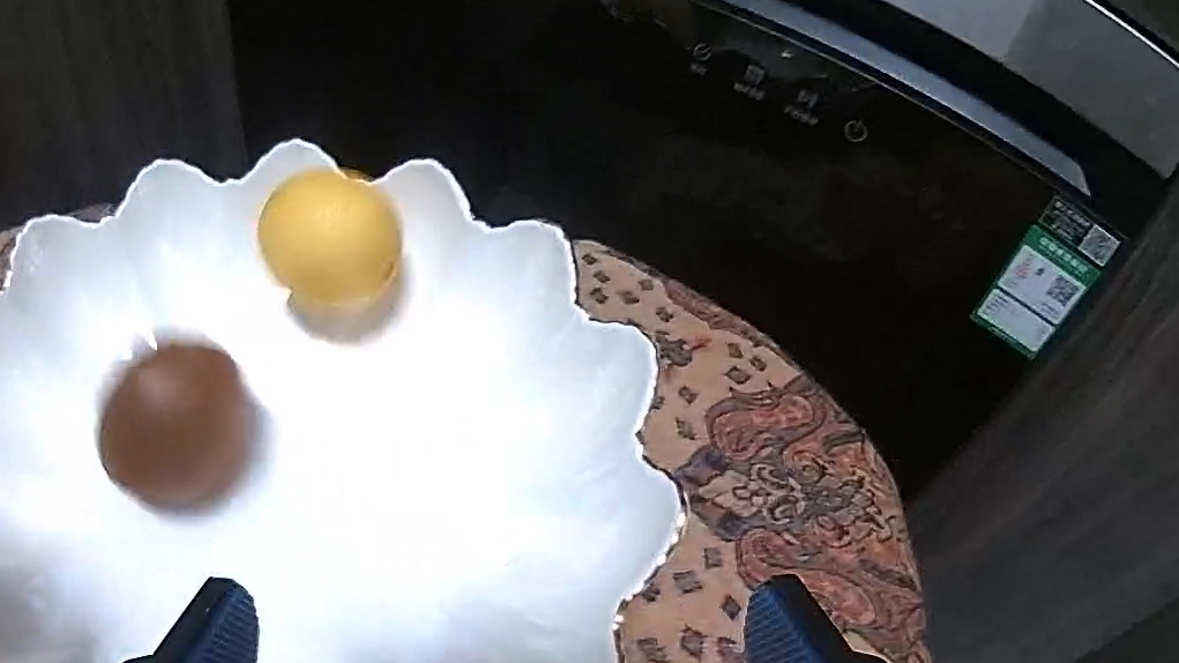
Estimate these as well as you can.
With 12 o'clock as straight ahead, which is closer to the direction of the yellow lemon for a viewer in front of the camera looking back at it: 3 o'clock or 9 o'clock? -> 3 o'clock.
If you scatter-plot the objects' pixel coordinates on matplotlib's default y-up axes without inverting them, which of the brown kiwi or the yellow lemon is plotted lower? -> The yellow lemon.
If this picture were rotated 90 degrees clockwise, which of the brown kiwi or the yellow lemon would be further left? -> The brown kiwi.
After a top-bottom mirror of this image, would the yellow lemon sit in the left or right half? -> Left.
